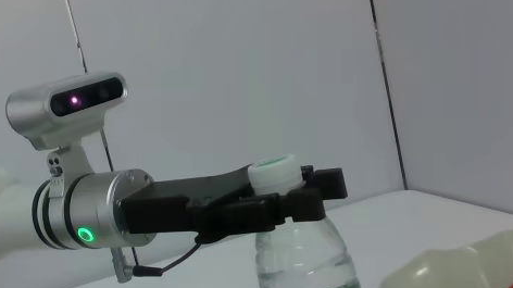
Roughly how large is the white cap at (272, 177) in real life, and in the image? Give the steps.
Physical size ≈ 3.2 cm
Endpoints: (250, 183), (300, 170)
Size in the image = √((300 - 250)² + (183 - 170)²) = 52 px
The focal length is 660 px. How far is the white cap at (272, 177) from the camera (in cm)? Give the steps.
Distance = focal length × physical size / size in the image = 660 × 3.2 / 52 = 40.6 cm
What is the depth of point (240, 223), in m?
0.406
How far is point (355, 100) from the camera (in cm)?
91.7
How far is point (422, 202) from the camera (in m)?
0.865
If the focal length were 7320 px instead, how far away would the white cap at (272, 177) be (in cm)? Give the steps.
Distance = focal length × physical size / size in the image = 7320 × 3.2 / 52 = 450.5 cm
